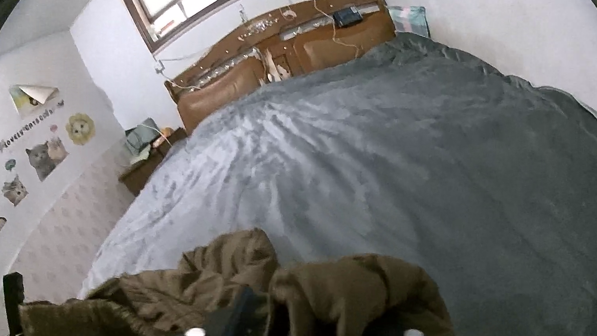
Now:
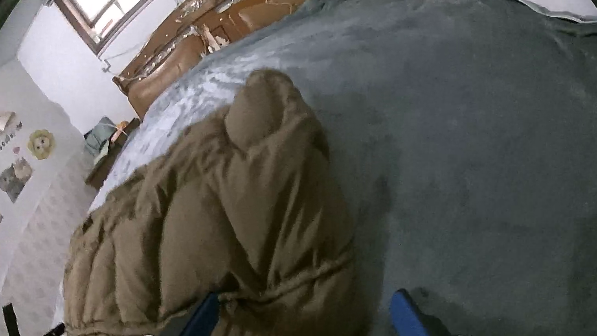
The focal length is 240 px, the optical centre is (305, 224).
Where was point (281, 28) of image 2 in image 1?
[348, 75]
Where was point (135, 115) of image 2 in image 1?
[181, 125]
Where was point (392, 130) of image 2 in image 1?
[491, 306]
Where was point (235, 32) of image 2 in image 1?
[297, 65]
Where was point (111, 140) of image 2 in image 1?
[153, 145]
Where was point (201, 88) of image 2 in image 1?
[261, 126]
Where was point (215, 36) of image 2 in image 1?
[277, 64]
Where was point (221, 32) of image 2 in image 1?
[284, 62]
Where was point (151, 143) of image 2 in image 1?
[201, 174]
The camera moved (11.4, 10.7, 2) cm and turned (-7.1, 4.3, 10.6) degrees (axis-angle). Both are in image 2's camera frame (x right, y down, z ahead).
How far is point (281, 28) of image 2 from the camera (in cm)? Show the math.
In image 1: (348, 75)
Lens distortion: too large to triangulate
Depth by eye ≈ 91.6 cm
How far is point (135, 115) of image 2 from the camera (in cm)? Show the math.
In image 1: (181, 125)
Lens distortion: too large to triangulate
Depth by eye ≈ 154.1 cm
